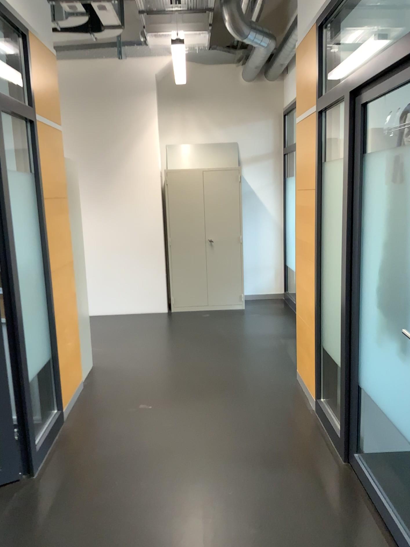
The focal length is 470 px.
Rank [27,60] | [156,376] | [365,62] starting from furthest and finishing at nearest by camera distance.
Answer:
[156,376] → [27,60] → [365,62]

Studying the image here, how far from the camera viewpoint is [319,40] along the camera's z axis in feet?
9.50

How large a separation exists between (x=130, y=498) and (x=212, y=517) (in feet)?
1.52

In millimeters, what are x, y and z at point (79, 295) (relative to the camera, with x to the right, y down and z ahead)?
(-1076, 190, 4007)

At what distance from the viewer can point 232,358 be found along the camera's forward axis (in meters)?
4.48

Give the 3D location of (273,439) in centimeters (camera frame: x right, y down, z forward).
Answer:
(44, 106, 300)

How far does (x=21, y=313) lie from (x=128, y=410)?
4.08 feet

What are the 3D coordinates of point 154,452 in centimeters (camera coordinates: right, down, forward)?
(-31, 110, 288)

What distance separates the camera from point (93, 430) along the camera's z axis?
3171mm

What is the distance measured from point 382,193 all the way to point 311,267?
1201 millimetres

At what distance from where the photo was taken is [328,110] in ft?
9.65

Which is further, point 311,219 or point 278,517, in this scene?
point 311,219

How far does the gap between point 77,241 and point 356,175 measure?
8.22 feet

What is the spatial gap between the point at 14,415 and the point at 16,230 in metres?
1.03

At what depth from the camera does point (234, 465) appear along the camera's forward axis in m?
2.72

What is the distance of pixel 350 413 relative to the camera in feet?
8.64

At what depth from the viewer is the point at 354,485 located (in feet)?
8.27

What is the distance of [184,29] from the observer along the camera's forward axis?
14.3 feet

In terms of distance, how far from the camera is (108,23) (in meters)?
3.89

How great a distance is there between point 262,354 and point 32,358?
7.77ft

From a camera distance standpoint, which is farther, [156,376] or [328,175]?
[156,376]

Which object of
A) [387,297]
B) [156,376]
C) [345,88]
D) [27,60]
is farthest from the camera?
[156,376]

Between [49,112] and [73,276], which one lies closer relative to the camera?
[49,112]
